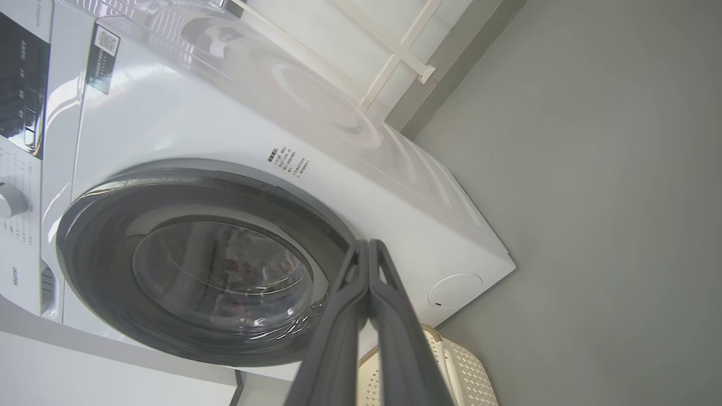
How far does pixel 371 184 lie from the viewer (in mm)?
356

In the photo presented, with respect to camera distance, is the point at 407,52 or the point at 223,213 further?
the point at 407,52

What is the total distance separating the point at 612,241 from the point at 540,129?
0.301m

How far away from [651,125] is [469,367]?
47.0 centimetres

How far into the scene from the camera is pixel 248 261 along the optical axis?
1.603ft

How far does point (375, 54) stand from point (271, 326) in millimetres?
912

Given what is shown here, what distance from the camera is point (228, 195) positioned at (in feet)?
1.032

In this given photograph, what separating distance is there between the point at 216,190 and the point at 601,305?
1.695 ft

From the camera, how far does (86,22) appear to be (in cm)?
24.1

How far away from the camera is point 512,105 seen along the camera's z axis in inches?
27.15

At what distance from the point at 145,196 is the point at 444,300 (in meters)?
0.492

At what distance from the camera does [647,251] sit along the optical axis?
1.116 feet

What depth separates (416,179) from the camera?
18.59 inches

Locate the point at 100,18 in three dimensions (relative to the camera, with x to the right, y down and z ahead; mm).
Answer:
(-244, -175, 243)

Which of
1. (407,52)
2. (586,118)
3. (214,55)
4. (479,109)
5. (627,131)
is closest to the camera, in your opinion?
(214,55)

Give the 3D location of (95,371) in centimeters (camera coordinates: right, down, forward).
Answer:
(-126.1, 81.1, 124.2)

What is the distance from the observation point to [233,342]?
528mm

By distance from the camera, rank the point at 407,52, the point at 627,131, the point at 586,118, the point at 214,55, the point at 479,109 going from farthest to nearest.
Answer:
1. the point at 407,52
2. the point at 479,109
3. the point at 586,118
4. the point at 627,131
5. the point at 214,55

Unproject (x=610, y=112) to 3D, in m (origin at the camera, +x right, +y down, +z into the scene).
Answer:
(0.449, -0.161, 0.466)

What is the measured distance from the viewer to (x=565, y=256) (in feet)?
1.412

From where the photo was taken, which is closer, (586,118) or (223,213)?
(223,213)

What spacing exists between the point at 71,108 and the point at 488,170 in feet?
2.416

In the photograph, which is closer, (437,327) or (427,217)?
(427,217)
